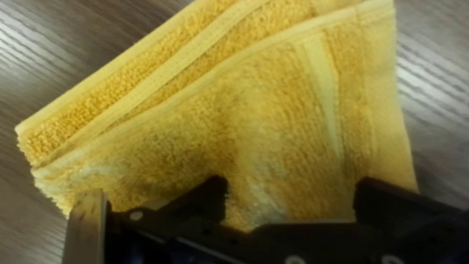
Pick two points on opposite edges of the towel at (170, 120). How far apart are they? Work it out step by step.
True size ≈ 19.1 cm
Endpoints: (17, 136), (397, 98)
Size in pixels = √((397 - 17)² + (136 - 98)²) = 382 px
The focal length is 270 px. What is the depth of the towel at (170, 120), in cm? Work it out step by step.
Depth = focal length × true size / size in pixels = 270 × 19.1 / 382 = 13.5 cm
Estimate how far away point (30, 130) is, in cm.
13.8
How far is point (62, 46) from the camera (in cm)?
13.8
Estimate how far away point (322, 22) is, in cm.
12.2
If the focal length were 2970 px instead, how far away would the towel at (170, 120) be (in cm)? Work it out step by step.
Depth = focal length × true size / size in pixels = 2970 × 19.1 / 382 = 148.5 cm
